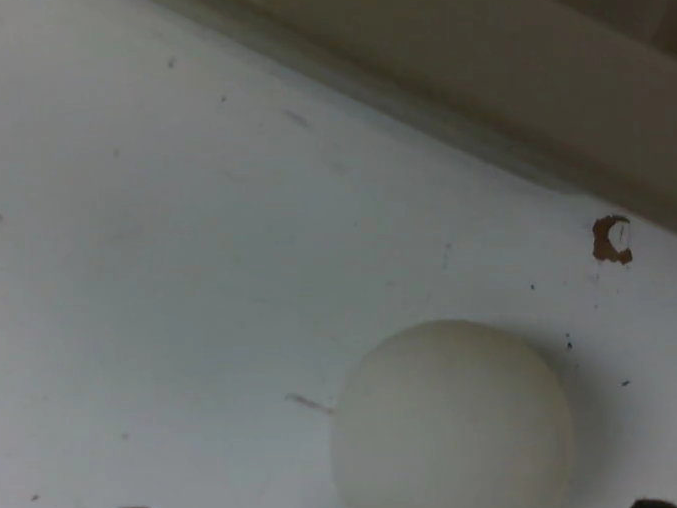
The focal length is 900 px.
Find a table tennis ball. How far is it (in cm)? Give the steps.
Position in the image: (453, 417)
Opposite edges: (331, 441), (571, 441)
Size in the image = 571 - 331 = 240 px
Actual size ≈ 4.6 cm
Depth = focal length * actual size / size in the image = 900 * 4.6 / 240 = 17.2 cm
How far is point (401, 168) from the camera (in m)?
0.179
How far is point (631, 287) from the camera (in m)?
0.182
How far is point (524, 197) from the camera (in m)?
0.181
